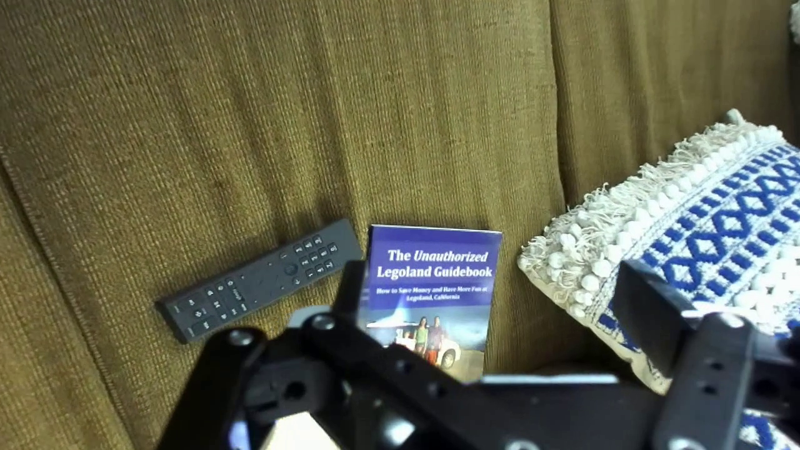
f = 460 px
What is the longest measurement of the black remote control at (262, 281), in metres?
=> 0.178 m.
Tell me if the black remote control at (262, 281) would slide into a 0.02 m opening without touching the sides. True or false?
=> False.
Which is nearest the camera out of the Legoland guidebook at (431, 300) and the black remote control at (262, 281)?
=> The black remote control.
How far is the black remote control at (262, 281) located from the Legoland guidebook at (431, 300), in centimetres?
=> 18.2 cm.
